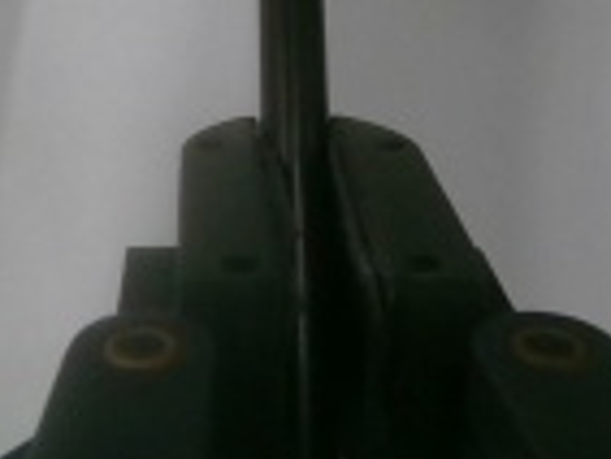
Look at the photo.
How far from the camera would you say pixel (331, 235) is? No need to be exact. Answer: 10 centimeters.
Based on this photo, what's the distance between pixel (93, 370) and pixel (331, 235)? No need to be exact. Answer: 3 centimeters.
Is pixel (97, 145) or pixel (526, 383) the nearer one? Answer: Pixel (526, 383).
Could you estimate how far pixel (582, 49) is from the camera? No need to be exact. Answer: 19 centimeters.
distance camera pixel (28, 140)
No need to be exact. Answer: 16 centimeters.
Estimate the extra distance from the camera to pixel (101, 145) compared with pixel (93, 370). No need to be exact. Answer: 9 centimeters.
